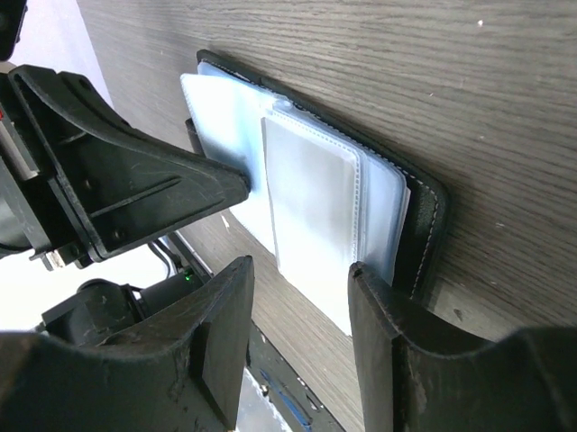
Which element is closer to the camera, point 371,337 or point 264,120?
point 371,337

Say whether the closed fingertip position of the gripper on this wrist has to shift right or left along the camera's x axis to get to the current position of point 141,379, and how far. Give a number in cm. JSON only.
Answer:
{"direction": "left", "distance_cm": 2.3}

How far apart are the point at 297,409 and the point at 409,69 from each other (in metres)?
0.30

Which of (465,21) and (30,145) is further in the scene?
(30,145)

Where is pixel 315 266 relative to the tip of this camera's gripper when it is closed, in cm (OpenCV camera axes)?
(0.8, 0.3, 2.3)

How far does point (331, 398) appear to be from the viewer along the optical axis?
0.25 m

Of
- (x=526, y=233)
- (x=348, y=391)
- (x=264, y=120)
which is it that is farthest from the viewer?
(x=348, y=391)

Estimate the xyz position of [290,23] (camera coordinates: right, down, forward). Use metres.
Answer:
(0.001, -0.069, 0.140)

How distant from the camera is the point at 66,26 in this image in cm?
50.0

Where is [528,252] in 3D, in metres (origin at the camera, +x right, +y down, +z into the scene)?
(0.060, 0.009, 0.094)

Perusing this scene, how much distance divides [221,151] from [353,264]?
0.362ft

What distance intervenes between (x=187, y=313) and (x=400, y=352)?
0.163 ft

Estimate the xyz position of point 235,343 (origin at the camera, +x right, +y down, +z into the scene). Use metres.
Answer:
(-0.015, 0.036, 0.110)

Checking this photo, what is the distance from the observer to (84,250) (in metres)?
0.20

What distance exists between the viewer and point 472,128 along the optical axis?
0.310 feet

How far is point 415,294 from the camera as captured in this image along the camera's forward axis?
129 millimetres

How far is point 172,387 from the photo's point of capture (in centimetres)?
5.9

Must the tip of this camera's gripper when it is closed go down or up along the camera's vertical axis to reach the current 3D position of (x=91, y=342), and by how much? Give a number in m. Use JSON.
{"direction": "down", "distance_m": 0.094}

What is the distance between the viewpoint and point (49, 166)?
190 mm

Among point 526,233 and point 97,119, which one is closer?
point 526,233

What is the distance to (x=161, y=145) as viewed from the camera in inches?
8.25

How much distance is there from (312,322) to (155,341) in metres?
0.17

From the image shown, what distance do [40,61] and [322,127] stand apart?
51.8 centimetres

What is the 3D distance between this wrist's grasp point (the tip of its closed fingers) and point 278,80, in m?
0.08

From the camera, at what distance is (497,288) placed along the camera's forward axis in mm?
106

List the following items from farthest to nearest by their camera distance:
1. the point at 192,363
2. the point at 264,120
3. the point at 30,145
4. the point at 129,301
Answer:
1. the point at 129,301
2. the point at 30,145
3. the point at 264,120
4. the point at 192,363

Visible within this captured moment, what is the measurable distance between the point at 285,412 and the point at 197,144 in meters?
0.26
